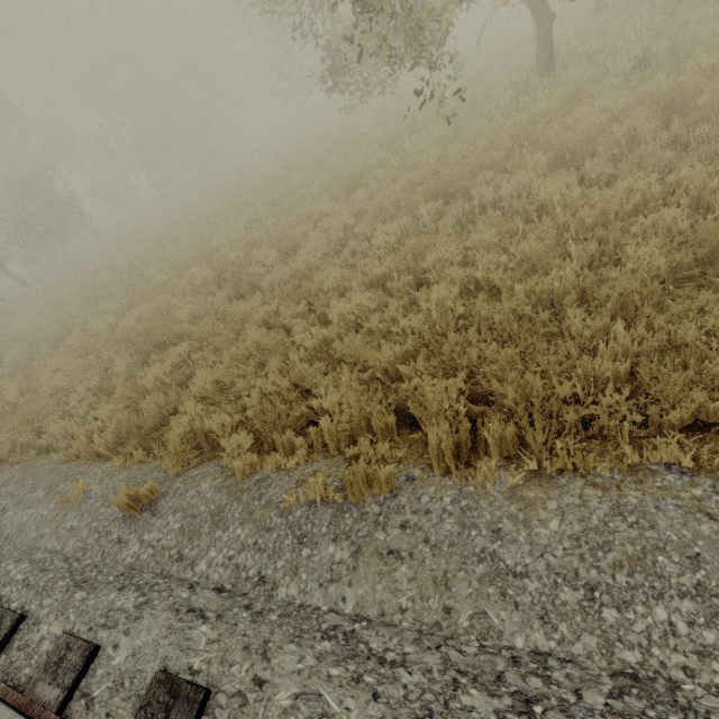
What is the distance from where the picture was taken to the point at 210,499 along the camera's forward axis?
369cm

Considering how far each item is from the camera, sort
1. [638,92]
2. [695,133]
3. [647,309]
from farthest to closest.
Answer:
[638,92]
[695,133]
[647,309]

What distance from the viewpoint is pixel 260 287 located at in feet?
25.8

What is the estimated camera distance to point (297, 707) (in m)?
2.05

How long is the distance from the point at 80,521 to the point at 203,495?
1830 millimetres

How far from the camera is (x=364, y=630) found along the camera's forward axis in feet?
7.45

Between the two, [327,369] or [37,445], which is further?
[37,445]

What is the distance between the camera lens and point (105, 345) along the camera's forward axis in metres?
9.05

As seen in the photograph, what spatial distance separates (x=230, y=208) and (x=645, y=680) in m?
17.6

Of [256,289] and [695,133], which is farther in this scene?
[256,289]

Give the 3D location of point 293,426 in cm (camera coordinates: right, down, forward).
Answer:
(-80, 82, 439)

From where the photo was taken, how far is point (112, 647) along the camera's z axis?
9.09 ft

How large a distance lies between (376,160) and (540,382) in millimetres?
10094

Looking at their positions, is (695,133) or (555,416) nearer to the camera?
(555,416)

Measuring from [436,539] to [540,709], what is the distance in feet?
3.16

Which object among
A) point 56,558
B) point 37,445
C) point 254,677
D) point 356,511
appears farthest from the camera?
point 37,445

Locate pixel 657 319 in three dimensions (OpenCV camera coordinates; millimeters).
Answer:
(2818, -377, 3396)

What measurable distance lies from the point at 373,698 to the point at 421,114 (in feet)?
53.0

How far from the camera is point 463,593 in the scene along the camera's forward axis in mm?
2234

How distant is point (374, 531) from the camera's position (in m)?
2.74

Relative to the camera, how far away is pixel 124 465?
5070mm
